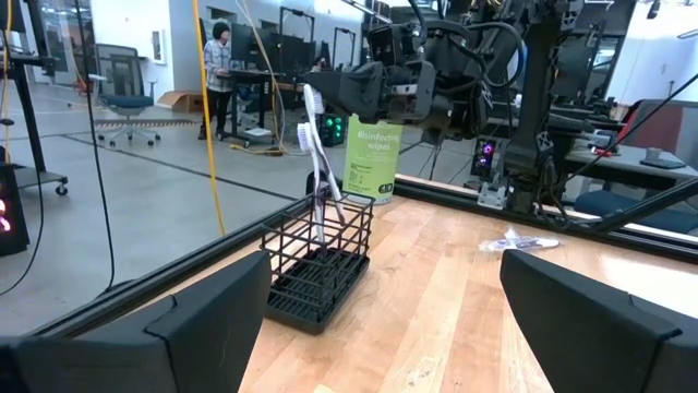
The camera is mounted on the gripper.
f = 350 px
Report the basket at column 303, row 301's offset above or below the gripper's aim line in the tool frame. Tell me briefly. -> I'd say 0.168 m down.
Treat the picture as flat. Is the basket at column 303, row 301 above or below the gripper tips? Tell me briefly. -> The basket at column 303, row 301 appears below the gripper tips in the picture.
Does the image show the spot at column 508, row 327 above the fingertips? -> No.
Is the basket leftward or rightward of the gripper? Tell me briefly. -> I'd say left.
